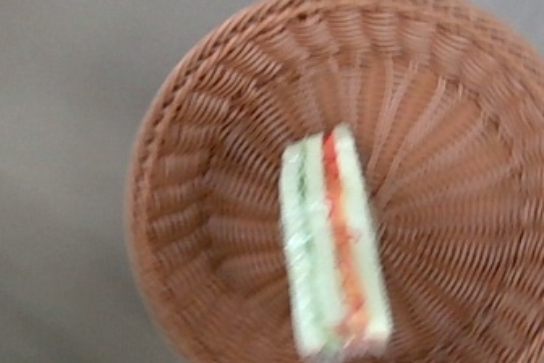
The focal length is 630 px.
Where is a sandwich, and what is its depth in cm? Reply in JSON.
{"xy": [332, 258], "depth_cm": 34.6}
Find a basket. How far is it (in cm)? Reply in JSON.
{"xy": [502, 169], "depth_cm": 41.3}
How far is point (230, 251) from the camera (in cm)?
44.2
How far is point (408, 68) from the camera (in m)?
0.401
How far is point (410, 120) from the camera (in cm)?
41.0
